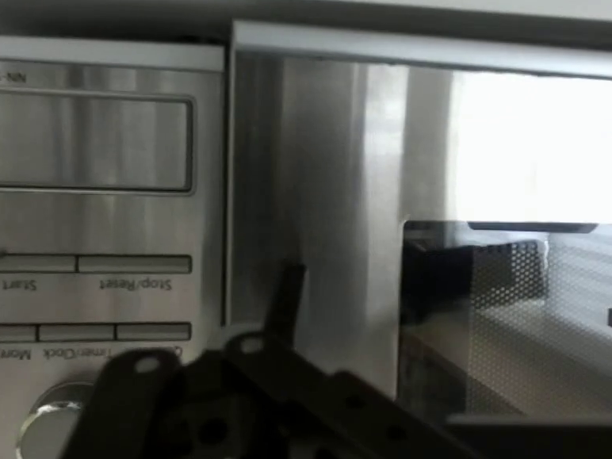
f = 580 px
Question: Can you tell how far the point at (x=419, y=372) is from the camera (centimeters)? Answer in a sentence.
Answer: The estimated depth of the point at (x=419, y=372) from the camera is 19.7 centimetres.

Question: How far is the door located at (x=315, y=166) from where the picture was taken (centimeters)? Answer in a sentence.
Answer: The door located at (x=315, y=166) appears at a camera distance of 18.8 centimetres.

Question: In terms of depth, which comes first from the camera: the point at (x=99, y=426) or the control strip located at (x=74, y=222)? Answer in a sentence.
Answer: Comparing how far the point at (x=99, y=426) and the control strip located at (x=74, y=222) are from the camera, the nearer is the point at (x=99, y=426).

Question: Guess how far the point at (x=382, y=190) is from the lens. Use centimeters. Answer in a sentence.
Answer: The point at (x=382, y=190) is at a depth of 19.0 centimetres.

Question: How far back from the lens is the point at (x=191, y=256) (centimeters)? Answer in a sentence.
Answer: The camera sees the point at (x=191, y=256) at a depth of 18.8 centimetres.

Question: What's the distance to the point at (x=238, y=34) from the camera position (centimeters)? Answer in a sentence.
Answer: The point at (x=238, y=34) lies at roughly 18.1 centimetres from the camera.

